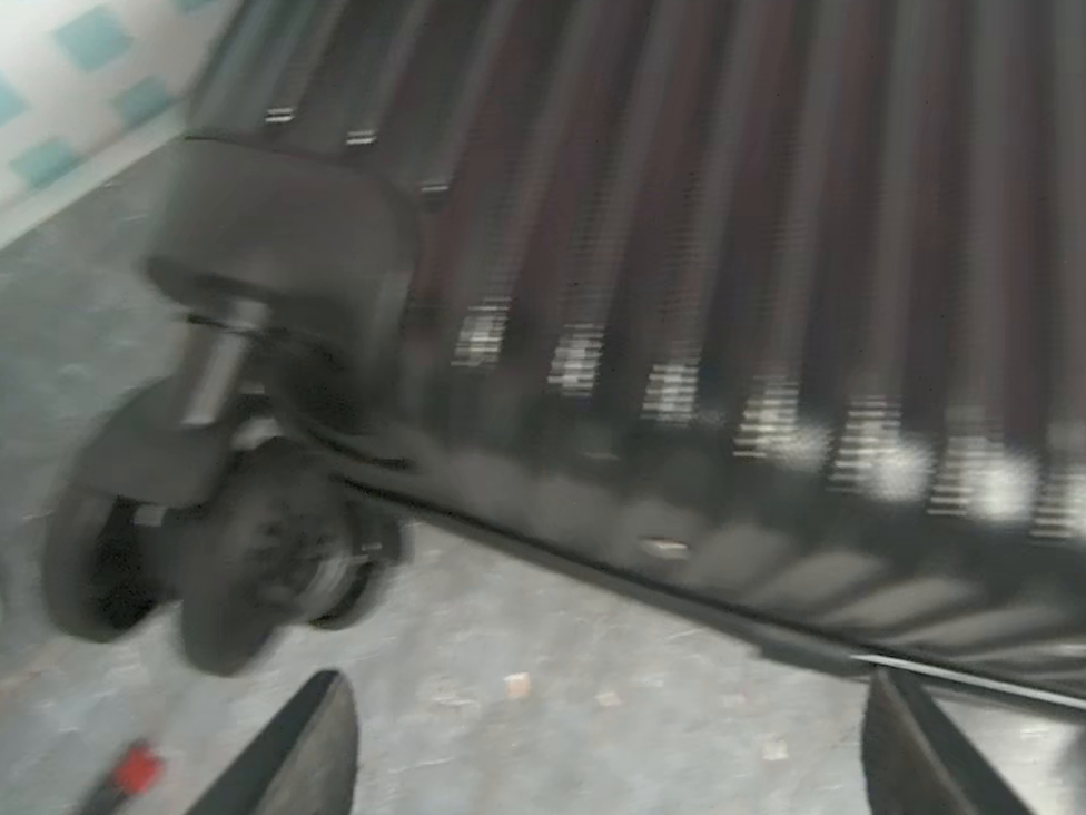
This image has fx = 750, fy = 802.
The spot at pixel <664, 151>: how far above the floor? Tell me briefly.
Its height is 211 millimeters.
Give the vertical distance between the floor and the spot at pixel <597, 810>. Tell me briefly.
Its height is 0 millimeters.
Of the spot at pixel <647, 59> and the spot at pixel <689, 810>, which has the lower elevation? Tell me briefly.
It's the spot at pixel <689, 810>.
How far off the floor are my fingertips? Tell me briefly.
The tips are 248 millimeters up.
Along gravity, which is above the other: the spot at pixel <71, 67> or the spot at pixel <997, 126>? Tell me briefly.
The spot at pixel <997, 126> is higher.
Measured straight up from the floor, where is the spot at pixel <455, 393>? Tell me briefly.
Its height is 200 millimeters.
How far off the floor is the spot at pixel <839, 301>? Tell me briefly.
It's 212 millimeters up.
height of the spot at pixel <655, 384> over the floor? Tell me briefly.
Its height is 209 millimeters.
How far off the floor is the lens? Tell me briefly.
The camera is at 355 millimeters.
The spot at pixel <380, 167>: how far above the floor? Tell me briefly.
Its height is 208 millimeters.
